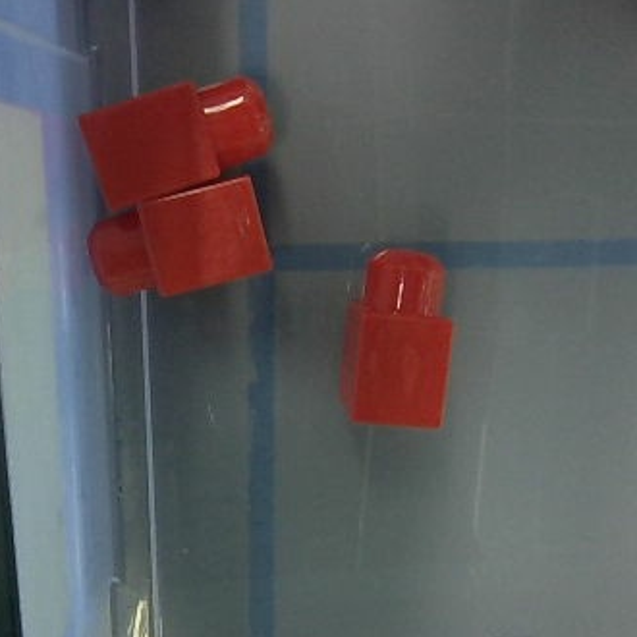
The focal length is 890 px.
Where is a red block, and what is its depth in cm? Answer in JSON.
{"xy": [396, 354], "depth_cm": 29.3}
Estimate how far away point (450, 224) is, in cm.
32.4
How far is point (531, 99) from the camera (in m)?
0.316
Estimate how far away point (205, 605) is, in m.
0.352
